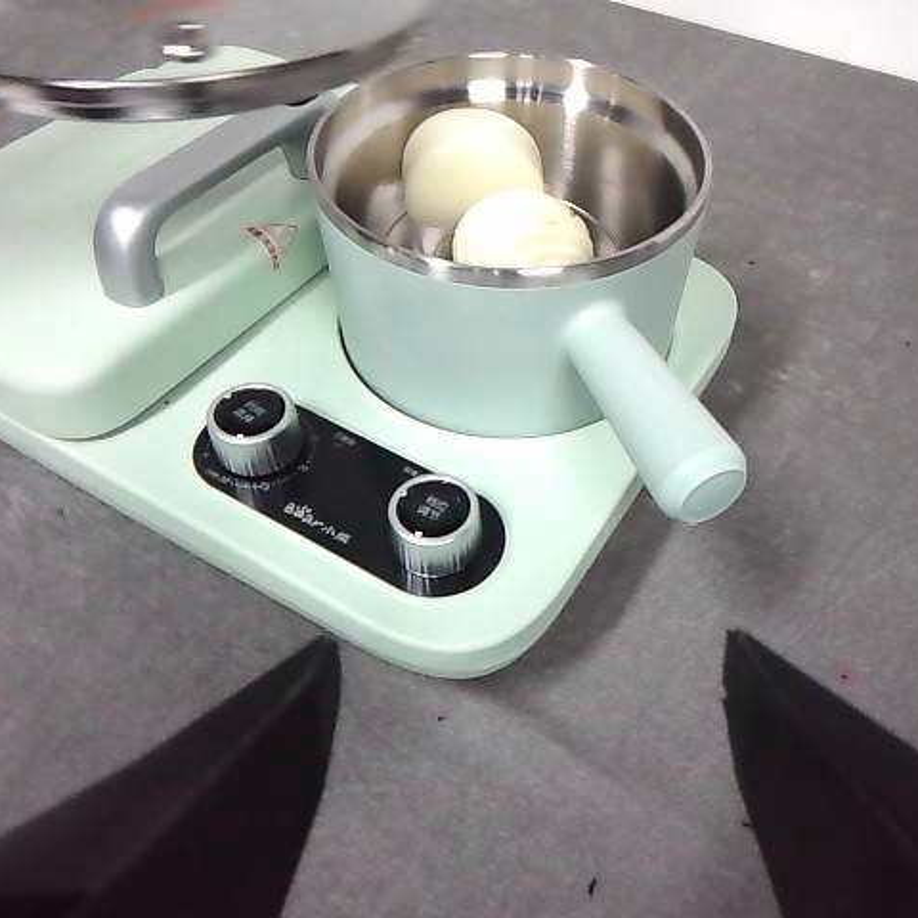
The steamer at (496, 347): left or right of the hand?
Left.
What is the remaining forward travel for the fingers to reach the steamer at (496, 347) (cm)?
~20.4 centimeters.
